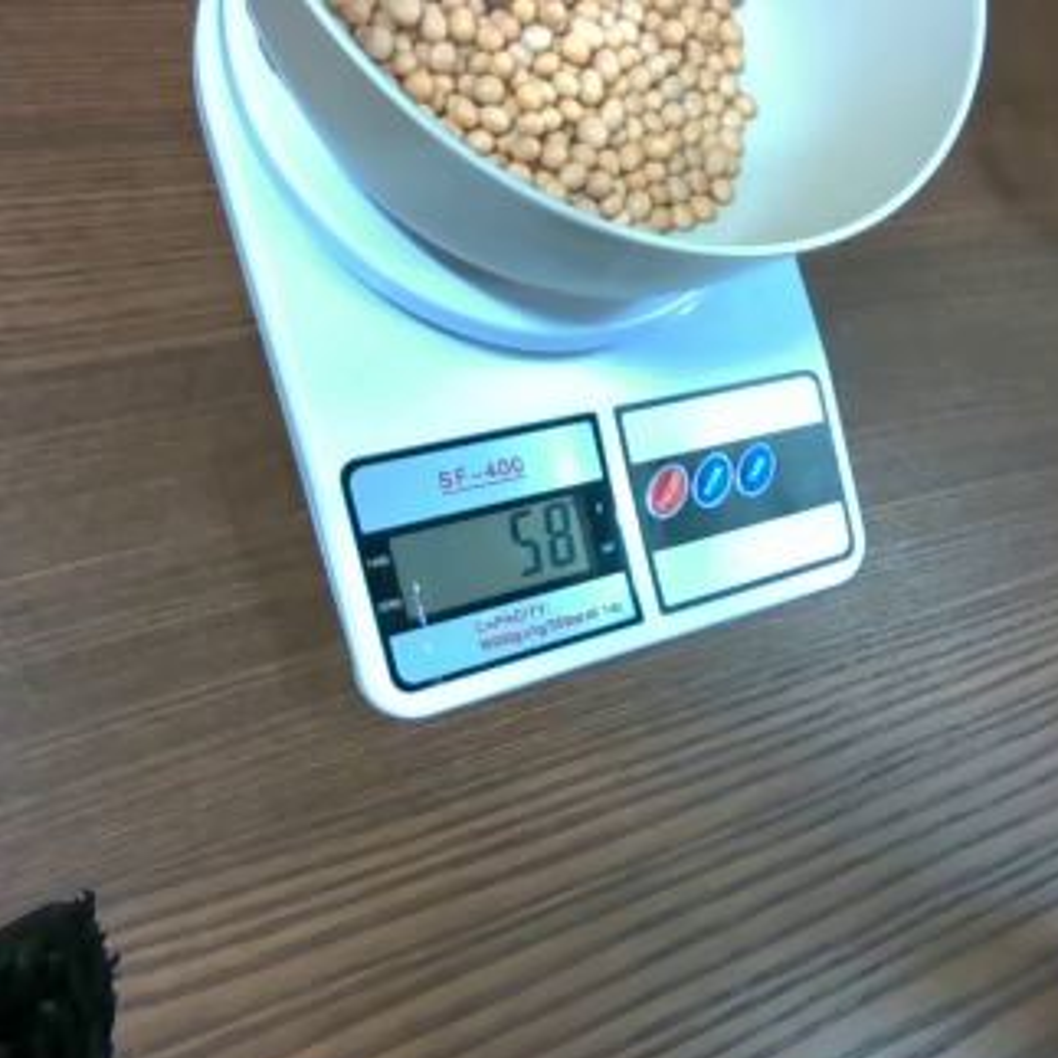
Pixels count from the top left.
Q1. Let's figure out how wide the display at (512,551) is. Report lengths in centimeters. Number only.
A1. 2.0

Q2. Longest visible extent of the display at (512,551), in centimeters? Number only.
A2. 4.8

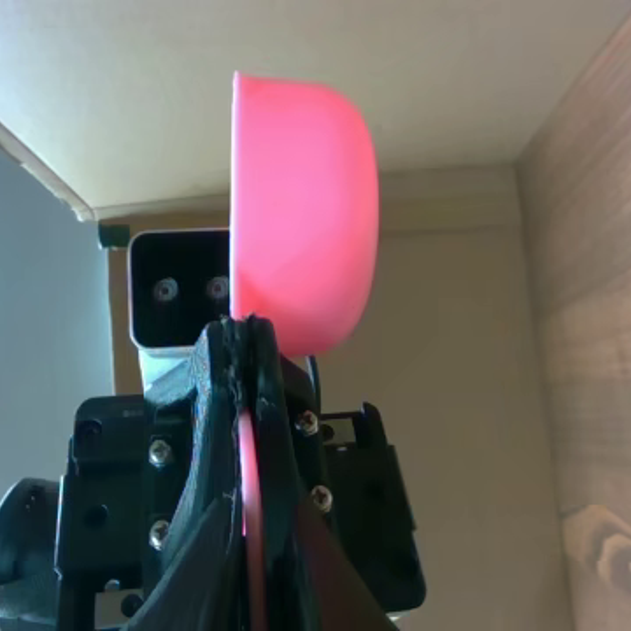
Q3. Let's figure out how wide the pink scoop at (302,155) is. Report lengths in centimeters. Number only.
A3. 3.1

Q4. Longest visible extent of the pink scoop at (302,155), in centimeters? Number only.
A4. 6.2

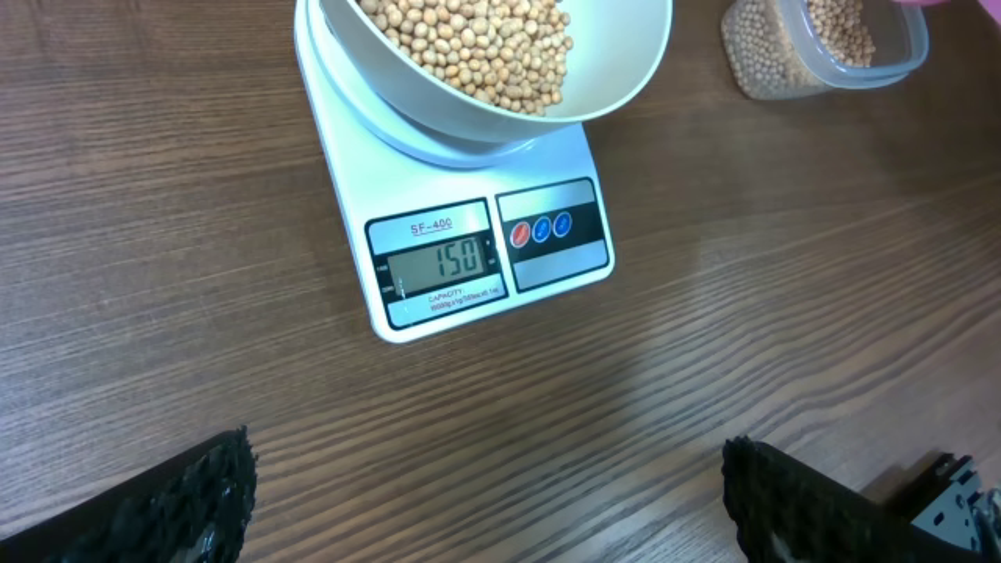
Q5. Let's figure out how wide the grey display at (446,263) is. Report lengths in centimeters. Number only.
A5. 2.0

Q6. Longest visible extent of the grey display at (446,263), in centimeters? Number only.
A6. 4.8

